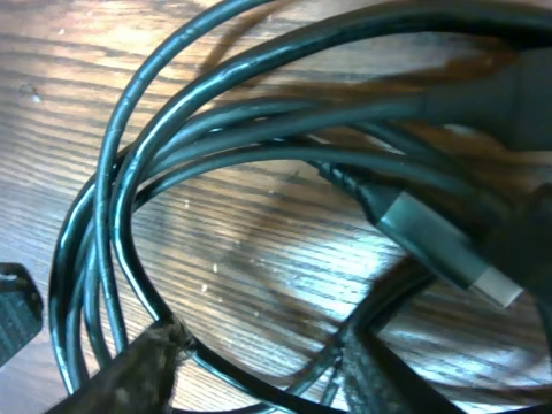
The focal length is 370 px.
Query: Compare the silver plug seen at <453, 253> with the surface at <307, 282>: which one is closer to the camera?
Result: the silver plug seen at <453, 253>
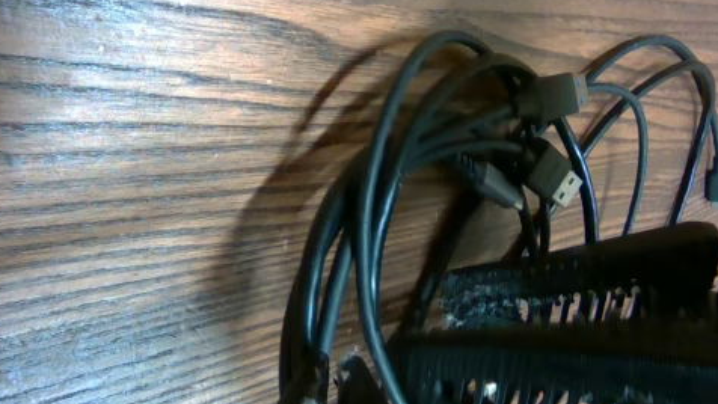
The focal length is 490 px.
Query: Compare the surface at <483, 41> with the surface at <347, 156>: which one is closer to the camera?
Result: the surface at <347, 156>
